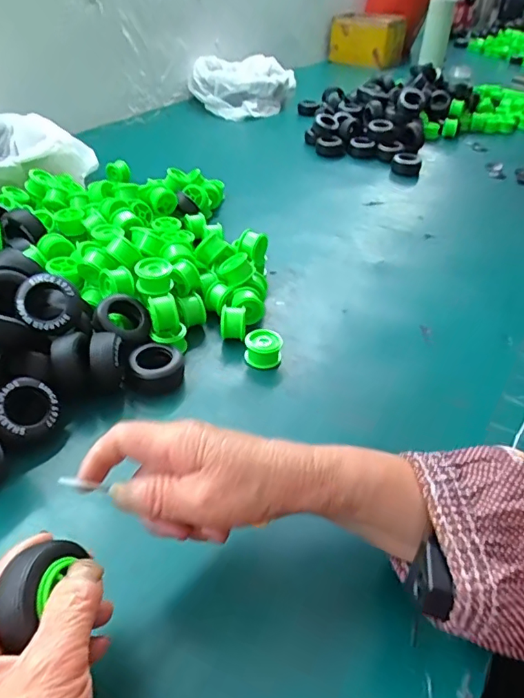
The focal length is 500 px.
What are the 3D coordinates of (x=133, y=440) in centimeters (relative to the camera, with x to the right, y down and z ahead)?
(-6.9, 4.9, 27.1)

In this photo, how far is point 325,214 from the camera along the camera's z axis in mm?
729

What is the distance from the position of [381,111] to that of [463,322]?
682 millimetres

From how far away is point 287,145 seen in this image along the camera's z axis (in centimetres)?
105.8

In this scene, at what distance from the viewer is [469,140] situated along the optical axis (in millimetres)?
1080

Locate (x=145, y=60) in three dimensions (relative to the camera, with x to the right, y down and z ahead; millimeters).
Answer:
(-254, -627, 1095)

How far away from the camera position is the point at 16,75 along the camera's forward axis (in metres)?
1.261

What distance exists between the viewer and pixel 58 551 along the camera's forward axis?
0.247 meters

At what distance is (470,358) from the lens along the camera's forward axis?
19.40 inches

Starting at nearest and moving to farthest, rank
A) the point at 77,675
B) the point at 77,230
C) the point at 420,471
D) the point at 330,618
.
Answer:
the point at 77,675
the point at 420,471
the point at 330,618
the point at 77,230

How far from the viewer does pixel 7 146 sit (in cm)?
81.0

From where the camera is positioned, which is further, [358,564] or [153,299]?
[153,299]

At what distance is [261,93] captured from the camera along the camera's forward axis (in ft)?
3.806

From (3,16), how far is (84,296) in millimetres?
1076

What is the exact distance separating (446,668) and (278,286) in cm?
39.8

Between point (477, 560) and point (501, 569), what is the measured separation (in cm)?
1.1

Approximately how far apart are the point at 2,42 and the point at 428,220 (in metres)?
1.135

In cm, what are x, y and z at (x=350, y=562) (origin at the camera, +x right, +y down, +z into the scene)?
(5.9, 14.3, 33.7)

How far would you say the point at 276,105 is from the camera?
119.5 centimetres

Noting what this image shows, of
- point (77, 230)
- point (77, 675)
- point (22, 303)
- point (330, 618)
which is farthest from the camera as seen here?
point (77, 230)

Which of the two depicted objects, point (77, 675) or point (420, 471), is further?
point (420, 471)

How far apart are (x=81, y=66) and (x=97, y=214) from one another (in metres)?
0.715

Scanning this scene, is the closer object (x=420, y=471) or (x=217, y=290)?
(x=420, y=471)
